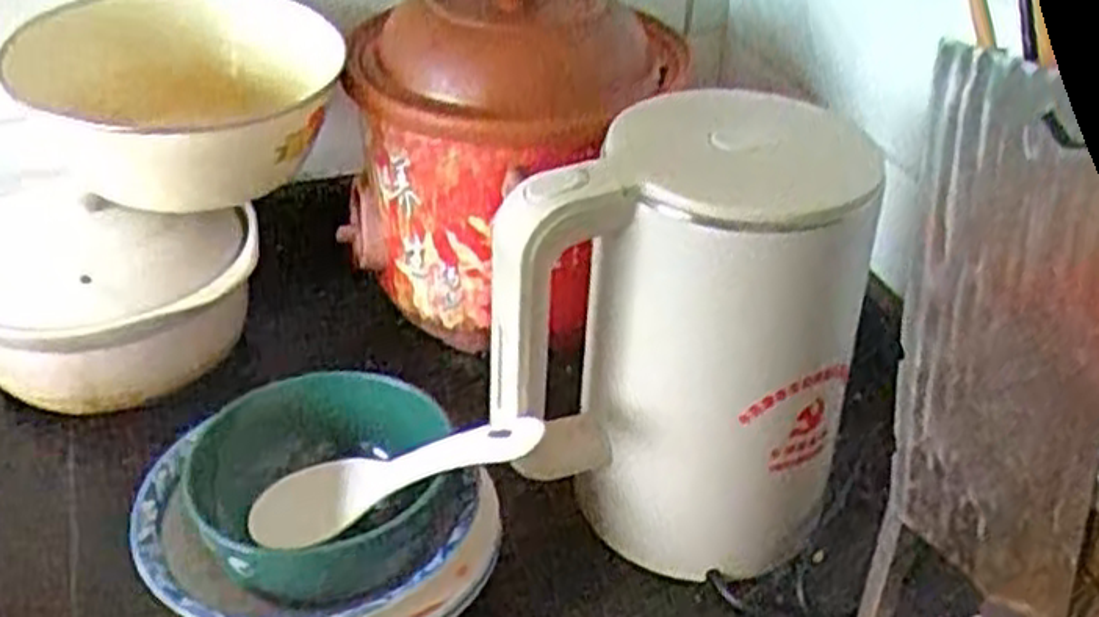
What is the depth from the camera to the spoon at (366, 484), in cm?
57.0
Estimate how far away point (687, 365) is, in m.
0.52
